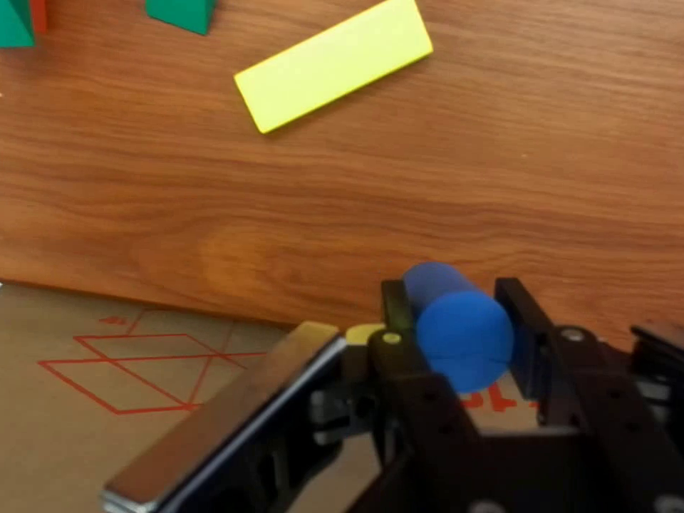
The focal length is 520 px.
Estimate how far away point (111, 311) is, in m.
0.297
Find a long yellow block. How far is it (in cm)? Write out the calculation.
Location: (373, 43)
Opposite edges: (320, 33), (349, 92)
Apparent span = √((349 − 320)² + (92 − 33)²) = 66 px
Physical span ≈ 3.0 cm
Depth = focal length × physical span ÷ apparent span = 520 × 3.0 ÷ 66 = 23.6 cm
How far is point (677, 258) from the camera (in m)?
0.295
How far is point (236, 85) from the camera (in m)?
0.269
